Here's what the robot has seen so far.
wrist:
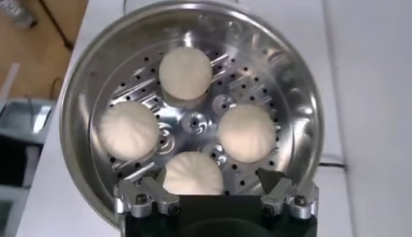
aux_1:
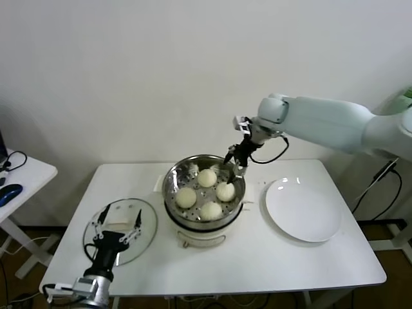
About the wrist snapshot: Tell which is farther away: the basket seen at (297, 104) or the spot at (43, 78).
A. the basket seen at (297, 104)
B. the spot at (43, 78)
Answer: B
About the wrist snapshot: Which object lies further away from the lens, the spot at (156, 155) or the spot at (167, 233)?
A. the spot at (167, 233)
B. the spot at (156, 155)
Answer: B
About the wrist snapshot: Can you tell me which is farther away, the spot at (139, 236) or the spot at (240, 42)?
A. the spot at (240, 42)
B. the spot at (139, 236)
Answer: A
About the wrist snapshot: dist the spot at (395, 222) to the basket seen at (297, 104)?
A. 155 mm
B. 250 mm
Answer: B
